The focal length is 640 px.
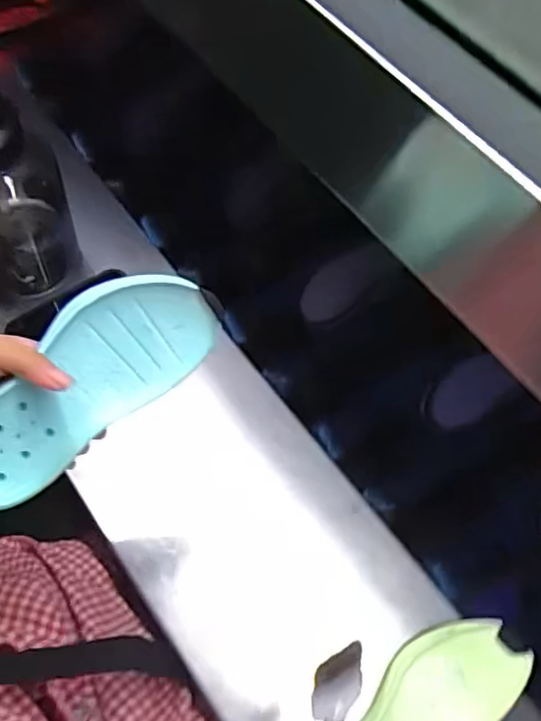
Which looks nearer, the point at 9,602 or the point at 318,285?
the point at 9,602

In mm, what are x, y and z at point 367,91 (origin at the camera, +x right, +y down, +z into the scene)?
(89, -250, 641)

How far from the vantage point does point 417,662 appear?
0.557 meters

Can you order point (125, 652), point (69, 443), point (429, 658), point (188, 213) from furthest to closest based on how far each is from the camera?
point (188, 213) > point (429, 658) > point (125, 652) > point (69, 443)

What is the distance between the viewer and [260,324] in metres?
0.872

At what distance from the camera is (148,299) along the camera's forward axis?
0.438 metres

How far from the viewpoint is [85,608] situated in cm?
59.0

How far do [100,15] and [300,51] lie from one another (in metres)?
0.729

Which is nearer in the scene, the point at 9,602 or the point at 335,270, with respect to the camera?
the point at 9,602

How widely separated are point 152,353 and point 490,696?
0.414 metres

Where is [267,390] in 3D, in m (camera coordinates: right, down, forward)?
(-0.004, 0.034, 0.712)

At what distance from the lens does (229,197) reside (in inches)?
35.28

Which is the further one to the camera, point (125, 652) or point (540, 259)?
point (540, 259)

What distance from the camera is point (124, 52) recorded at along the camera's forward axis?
39.79 inches

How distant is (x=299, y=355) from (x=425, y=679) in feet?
1.386

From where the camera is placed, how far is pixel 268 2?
0.522m

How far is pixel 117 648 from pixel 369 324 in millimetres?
492

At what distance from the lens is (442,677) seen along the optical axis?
55.3 cm

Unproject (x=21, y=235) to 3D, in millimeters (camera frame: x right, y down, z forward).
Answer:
(-303, -150, 784)

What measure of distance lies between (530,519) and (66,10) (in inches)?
44.23

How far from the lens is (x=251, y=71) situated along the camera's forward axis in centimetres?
64.1

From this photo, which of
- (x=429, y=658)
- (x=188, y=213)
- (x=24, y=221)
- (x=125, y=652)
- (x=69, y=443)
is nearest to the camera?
(x=69, y=443)

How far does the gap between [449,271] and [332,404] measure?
0.246 meters
